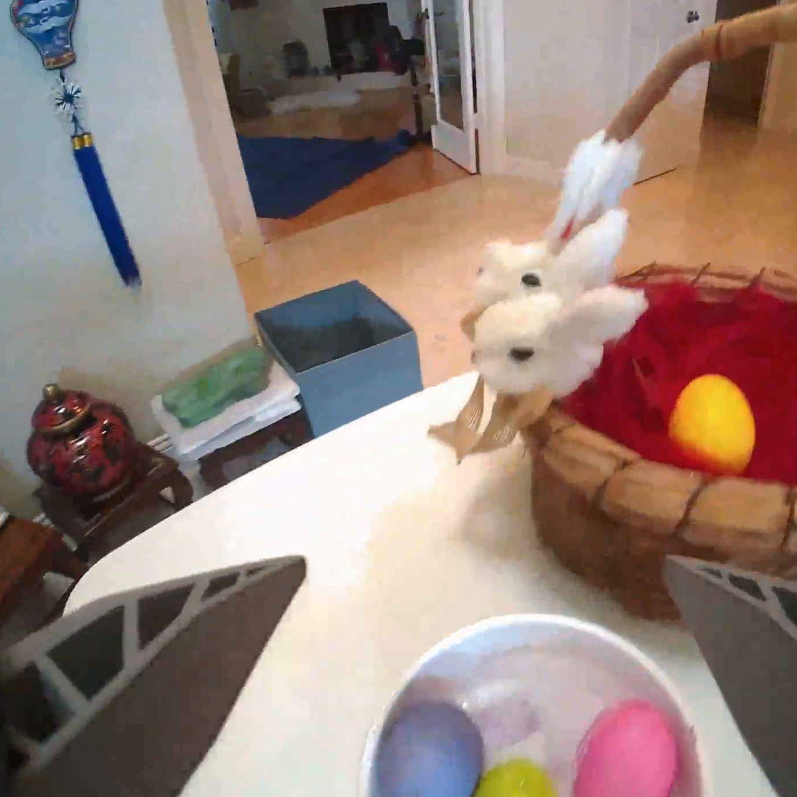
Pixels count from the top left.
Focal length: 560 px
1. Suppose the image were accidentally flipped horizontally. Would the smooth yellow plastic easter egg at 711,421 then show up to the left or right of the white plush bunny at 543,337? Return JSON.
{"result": "left"}
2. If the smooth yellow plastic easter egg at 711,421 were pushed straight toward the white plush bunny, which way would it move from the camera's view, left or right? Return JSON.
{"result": "left"}
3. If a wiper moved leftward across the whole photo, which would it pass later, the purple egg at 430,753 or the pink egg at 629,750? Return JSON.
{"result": "the purple egg"}
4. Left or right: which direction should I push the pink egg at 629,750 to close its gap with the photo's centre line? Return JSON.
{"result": "left"}
